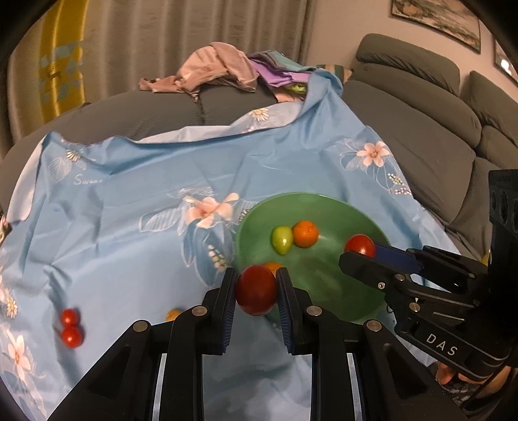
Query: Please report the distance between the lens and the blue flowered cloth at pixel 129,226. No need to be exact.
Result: 27 centimeters
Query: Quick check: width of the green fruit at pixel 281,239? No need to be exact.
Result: 3 centimeters
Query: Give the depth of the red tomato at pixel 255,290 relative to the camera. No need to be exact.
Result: 10 centimeters
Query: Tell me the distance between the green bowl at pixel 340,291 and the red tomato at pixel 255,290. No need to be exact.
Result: 20 centimeters
